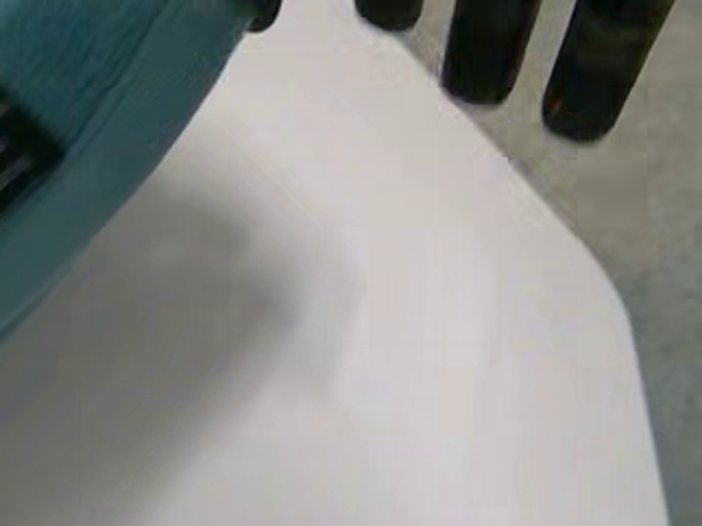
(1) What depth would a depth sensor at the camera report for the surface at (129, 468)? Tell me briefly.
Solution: About 16.1 cm.
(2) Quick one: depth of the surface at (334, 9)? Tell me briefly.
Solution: Looks like 48.1 cm.
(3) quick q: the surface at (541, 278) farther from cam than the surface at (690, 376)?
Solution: No.
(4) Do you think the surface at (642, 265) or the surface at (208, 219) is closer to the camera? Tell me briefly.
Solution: The surface at (208, 219).
